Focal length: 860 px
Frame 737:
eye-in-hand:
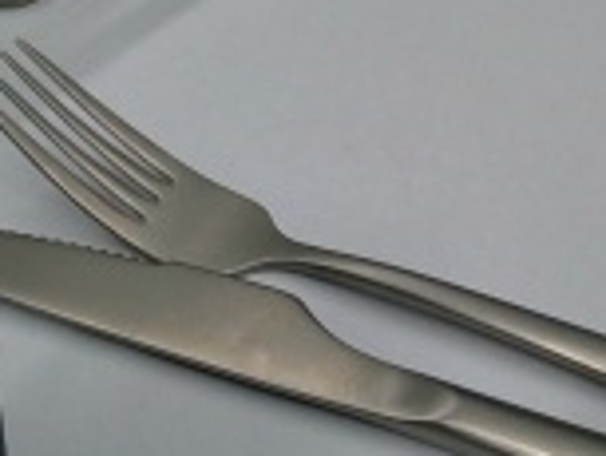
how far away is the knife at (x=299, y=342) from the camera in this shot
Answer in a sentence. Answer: As far as I can tell, the knife at (x=299, y=342) is 157 millimetres from the camera.
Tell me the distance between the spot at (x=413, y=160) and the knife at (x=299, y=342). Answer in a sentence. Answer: The 3D distance between the spot at (x=413, y=160) and the knife at (x=299, y=342) comes to 58 millimetres.
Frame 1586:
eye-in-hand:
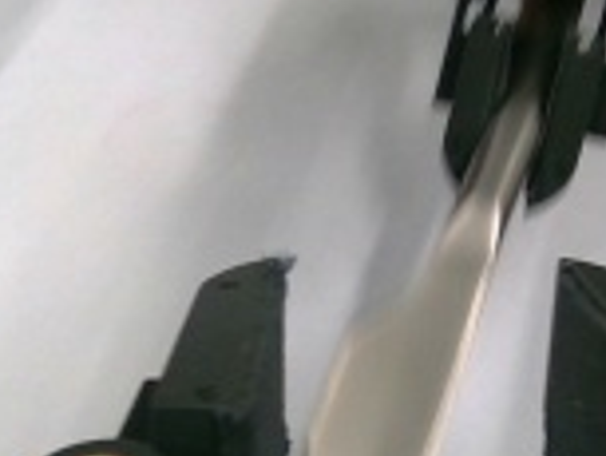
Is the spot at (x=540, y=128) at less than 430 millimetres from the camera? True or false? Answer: true
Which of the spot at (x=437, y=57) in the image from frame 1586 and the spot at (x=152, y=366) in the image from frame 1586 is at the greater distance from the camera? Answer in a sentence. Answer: Between the spot at (x=152, y=366) in the image from frame 1586 and the spot at (x=437, y=57) in the image from frame 1586, the one that lies farther from the camera is the spot at (x=437, y=57) in the image from frame 1586.
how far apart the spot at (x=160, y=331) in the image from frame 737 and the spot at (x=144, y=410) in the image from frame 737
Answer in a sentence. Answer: distance from the spot at (x=160, y=331) in the image from frame 737 to the spot at (x=144, y=410) in the image from frame 737 is roughly 15 millimetres
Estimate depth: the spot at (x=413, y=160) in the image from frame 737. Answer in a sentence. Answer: From the lens, the spot at (x=413, y=160) in the image from frame 737 is about 194 millimetres away.
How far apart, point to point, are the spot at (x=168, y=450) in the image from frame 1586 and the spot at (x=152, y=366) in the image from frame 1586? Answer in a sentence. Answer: Going straight from the spot at (x=168, y=450) in the image from frame 1586 to the spot at (x=152, y=366) in the image from frame 1586 covers 136 millimetres.
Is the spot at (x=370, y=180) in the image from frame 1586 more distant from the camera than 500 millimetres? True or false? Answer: false
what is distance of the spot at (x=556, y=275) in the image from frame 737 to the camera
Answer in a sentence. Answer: The photo places the spot at (x=556, y=275) in the image from frame 737 at a depth of 174 millimetres.
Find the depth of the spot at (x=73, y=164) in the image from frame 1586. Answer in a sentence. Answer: The distance from the camera to the spot at (x=73, y=164) in the image from frame 1586 is 251 millimetres.
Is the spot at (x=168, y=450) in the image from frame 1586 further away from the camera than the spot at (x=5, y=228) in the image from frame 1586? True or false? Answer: false
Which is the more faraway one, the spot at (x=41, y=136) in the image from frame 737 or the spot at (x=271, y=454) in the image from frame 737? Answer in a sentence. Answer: Between the spot at (x=41, y=136) in the image from frame 737 and the spot at (x=271, y=454) in the image from frame 737, the object deeper in the scene is the spot at (x=41, y=136) in the image from frame 737.
